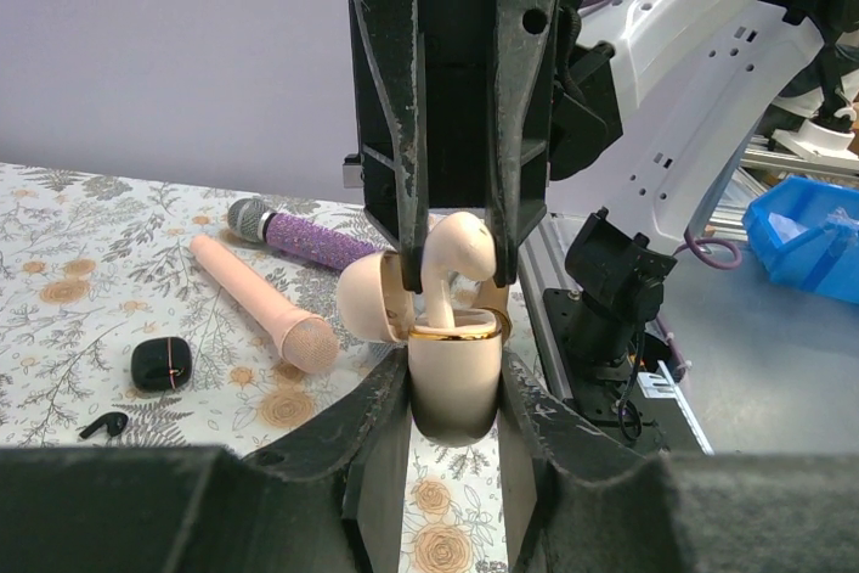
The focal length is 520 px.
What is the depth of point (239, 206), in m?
0.592
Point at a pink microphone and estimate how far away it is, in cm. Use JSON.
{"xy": [301, 333], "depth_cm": 44.9}
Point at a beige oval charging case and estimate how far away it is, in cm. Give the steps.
Position in the image: (456, 353)
Endpoints: (372, 254), (493, 422)
Size in the image = √((493 − 372)² + (422 − 254)²) = 207 px
Real size ≈ 4.9 cm
Depth = focal length × real size / size in the image = 520 × 4.9 / 207 = 12.3 cm
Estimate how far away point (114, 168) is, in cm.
71.3
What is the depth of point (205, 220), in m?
0.638
